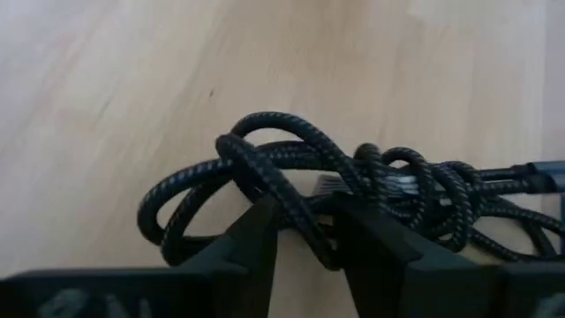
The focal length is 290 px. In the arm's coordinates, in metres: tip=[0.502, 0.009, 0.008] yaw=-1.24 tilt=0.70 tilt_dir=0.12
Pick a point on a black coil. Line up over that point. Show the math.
Black coil: at (250, 164)
Going straight down, the gripper lands at: (308, 205)
Error right in the picture: about -0.025 m
Error up in the picture: about 0.007 m
Picture right, in the arm's axes = (cos(yaw), sin(yaw)) = (cos(-1.24), sin(-1.24)) = (0.325, -0.946)
Picture up, in the arm's axes = (-sin(yaw), cos(yaw)) = (0.946, 0.325)
Move = error right * picture right + error up * picture up = -0.025 * (0.325, -0.946) + 0.007 * (0.946, 0.325) = (-0.002, 0.026) m
Target = tip + move = (0.502, 0.009) + (-0.002, 0.026) = (0.500, 0.035) m
Length of the move = sqrt((-0.002)^2 + 0.026^2) = 0.026 m
Lined up already (within 0.02 m)? 0.026 >= 0.02, so no
